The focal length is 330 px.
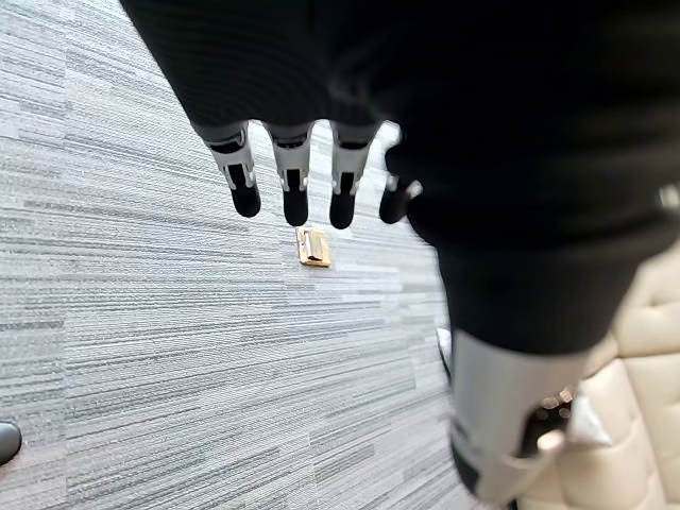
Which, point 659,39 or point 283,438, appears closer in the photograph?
point 659,39

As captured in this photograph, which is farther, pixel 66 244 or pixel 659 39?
pixel 66 244

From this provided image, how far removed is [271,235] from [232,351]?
0.29 m

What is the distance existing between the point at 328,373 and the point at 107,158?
64.7 cm

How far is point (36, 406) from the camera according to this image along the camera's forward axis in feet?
1.56

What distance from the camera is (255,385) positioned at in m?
0.71

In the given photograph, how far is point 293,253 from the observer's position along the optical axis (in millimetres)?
849

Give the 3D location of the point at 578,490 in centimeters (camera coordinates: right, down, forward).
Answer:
(77.3, 72.2, 111.1)

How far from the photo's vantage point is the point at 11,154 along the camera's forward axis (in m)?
0.52

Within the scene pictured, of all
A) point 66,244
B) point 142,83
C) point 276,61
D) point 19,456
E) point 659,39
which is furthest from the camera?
point 142,83

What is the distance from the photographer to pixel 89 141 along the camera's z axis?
0.59 metres

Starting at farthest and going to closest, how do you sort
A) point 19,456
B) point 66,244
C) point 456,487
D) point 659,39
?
point 456,487
point 66,244
point 19,456
point 659,39

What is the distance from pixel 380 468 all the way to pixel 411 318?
1.467 feet

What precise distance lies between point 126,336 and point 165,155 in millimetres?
365

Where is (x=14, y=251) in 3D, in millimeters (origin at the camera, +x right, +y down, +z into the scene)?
(-505, -36, 502)

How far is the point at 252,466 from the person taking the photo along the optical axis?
670mm

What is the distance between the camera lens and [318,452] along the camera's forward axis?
0.77 m

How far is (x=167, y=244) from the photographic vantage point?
0.65m

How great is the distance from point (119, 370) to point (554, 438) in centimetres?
65.1

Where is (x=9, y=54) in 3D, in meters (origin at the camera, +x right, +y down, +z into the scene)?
(-0.558, -0.363, 0.533)

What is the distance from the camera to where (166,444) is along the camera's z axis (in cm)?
57.7

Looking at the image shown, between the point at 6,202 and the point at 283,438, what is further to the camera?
the point at 283,438

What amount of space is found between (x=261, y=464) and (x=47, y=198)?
2.032 ft
